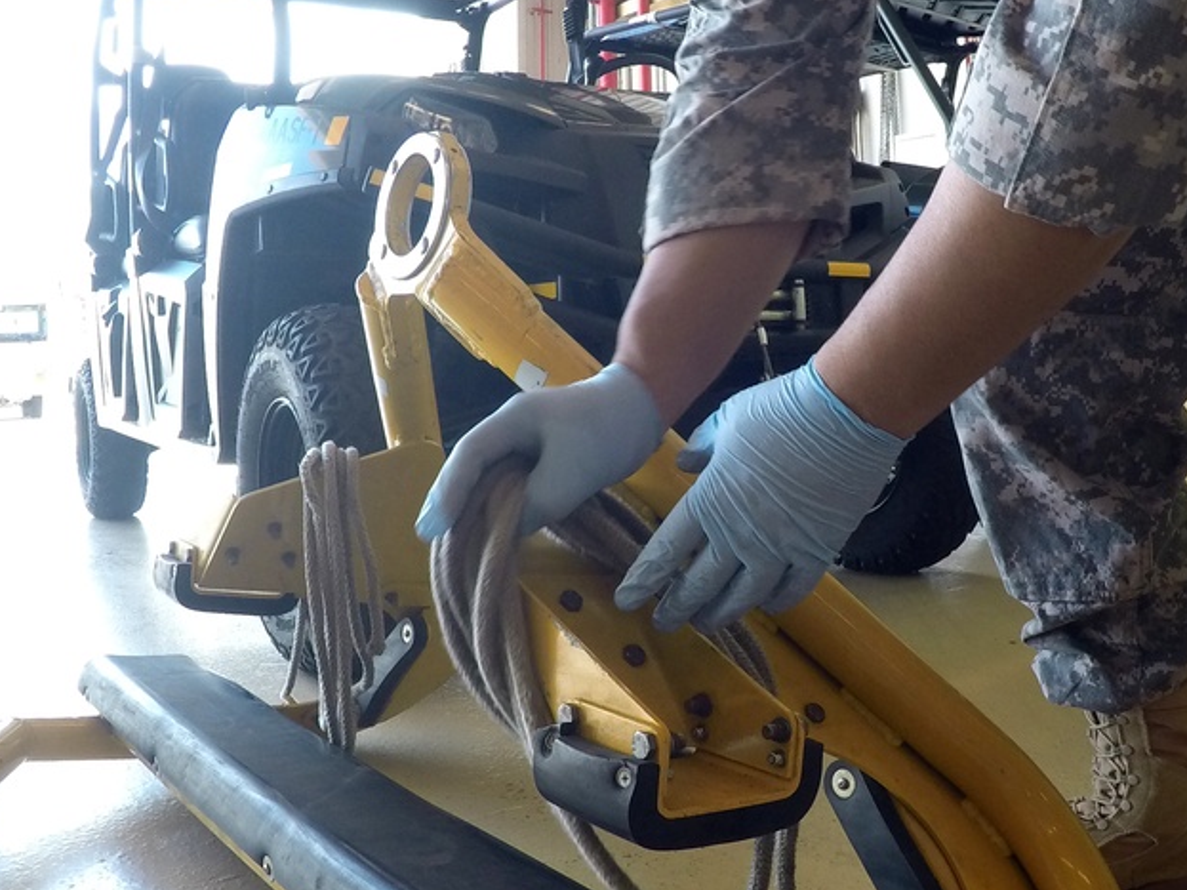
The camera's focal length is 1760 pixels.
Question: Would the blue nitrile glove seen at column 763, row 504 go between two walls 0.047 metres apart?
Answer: no

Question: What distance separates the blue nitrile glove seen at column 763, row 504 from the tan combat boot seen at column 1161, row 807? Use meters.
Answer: 0.63

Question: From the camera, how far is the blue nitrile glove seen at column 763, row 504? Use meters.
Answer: 1.10

